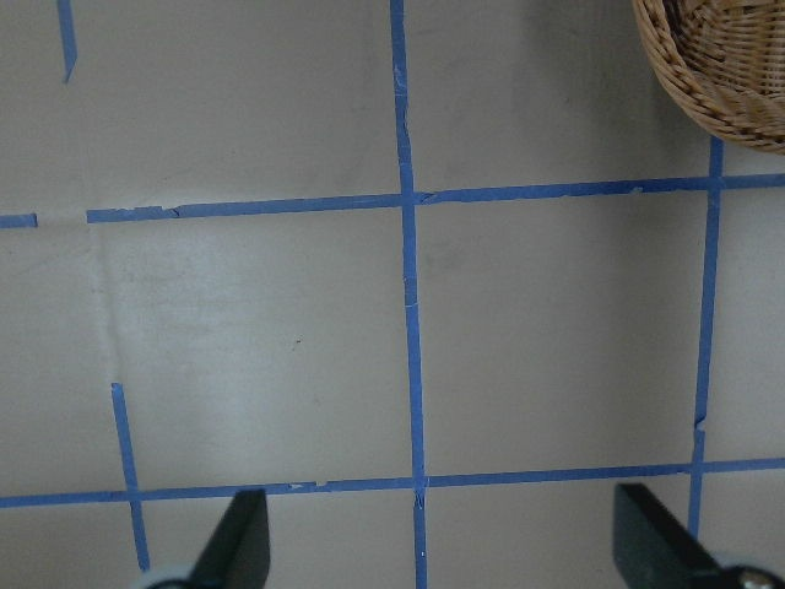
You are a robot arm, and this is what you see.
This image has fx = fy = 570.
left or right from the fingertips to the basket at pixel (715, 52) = right
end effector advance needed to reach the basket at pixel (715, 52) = 263 millimeters
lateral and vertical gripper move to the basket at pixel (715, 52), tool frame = right by 217 millimeters, up by 209 millimeters
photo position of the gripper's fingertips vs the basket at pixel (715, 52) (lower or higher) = lower
